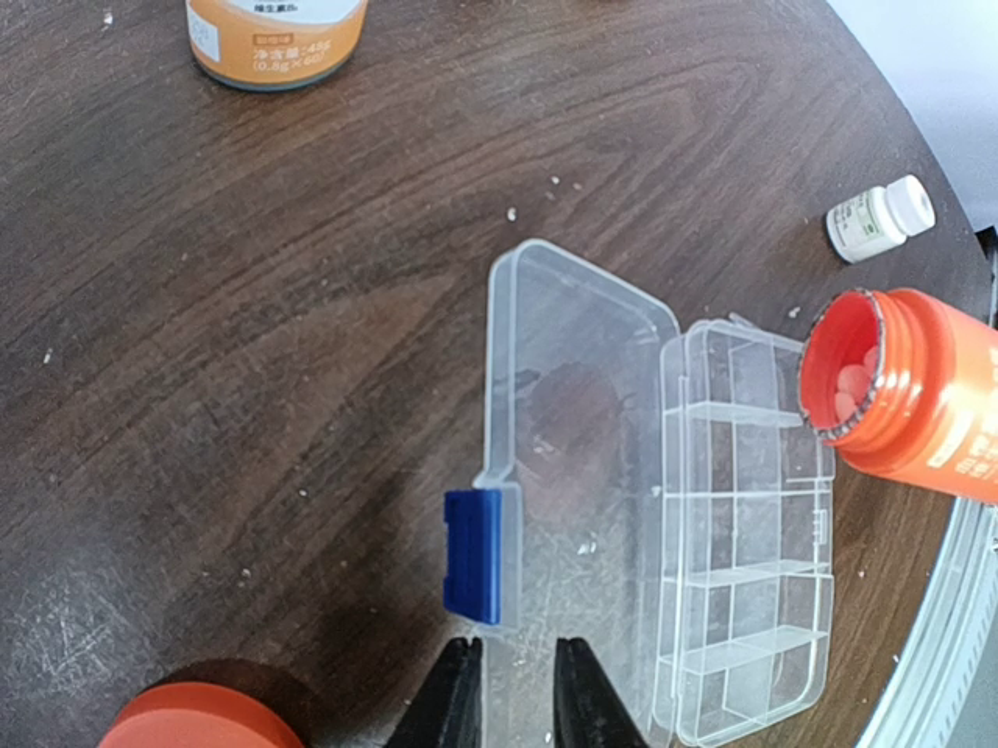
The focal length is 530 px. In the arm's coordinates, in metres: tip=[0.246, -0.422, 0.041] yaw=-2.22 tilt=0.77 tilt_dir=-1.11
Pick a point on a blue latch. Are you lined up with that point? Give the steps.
Blue latch: at (473, 553)
Going straight down, the gripper lands at: (470, 631)
Error right in the image ≈ -0.011 m
Error up in the image ≈ 0.022 m
Image right, in the arm's axes = (cos(yaw), sin(yaw)) = (cos(-2.22), sin(-2.22)) = (-0.605, -0.797)
Image up, in the arm's axes = (-sin(yaw), cos(yaw)) = (0.797, -0.605)
Move = error right · image right + error up · image up = -0.011 · (-0.605, -0.797) + 0.022 · (0.797, -0.605) = (0.024, -0.005) m
New position = tip + move = (0.246, -0.422) + (0.024, -0.005) = (0.270, -0.427) m
Distance to move = √(0.024² + (-0.005)²) = 0.025 m
Lined up (within 0.02 m)? 0.025 ≥ 0.02, so no
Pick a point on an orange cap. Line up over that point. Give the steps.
Orange cap: at (205, 714)
Going straight down, the gripper lands at: (470, 631)
Error right in the image ≈ -0.062 m
Error up in the image ≈ -0.016 m
Image right, in the arm's axes = (cos(yaw), sin(yaw)) = (cos(-2.22), sin(-2.22)) = (-0.605, -0.797)
Image up, in the arm's axes = (-sin(yaw), cos(yaw)) = (0.797, -0.605)
Move = error right · image right + error up · image up = -0.062 · (-0.605, -0.797) + (-0.016) · (0.797, -0.605) = (0.025, 0.059) m
New position = tip + move = (0.246, -0.422) + (0.025, 0.059) = (0.271, -0.363) m
Distance to move = √(0.025² + 0.059²) = 0.064 m
Lined up before the move (within 0.02 m)? 0.064 ≥ 0.02, so no
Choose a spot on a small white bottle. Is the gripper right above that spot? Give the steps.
Small white bottle: at (881, 218)
Going straight down, the gripper lands at: (470, 631)
Error right in the image ≈ 0.174 m
Error up in the image ≈ 0.148 m
Image right, in the arm's axes = (cos(yaw), sin(yaw)) = (cos(-2.22), sin(-2.22)) = (-0.605, -0.797)
Image up, in the arm's axes = (-sin(yaw), cos(yaw)) = (0.797, -0.605)
Move = error right · image right + error up · image up = 0.174 · (-0.605, -0.797) + 0.148 · (0.797, -0.605) = (0.013, -0.228) m
New position = tip + move = (0.246, -0.422) + (0.013, -0.228) = (0.259, -0.650) m
Distance to move = √(0.013² + (-0.228)²) = 0.228 m
Lined up (within 0.02 m)? 0.228 ≥ 0.02, so no
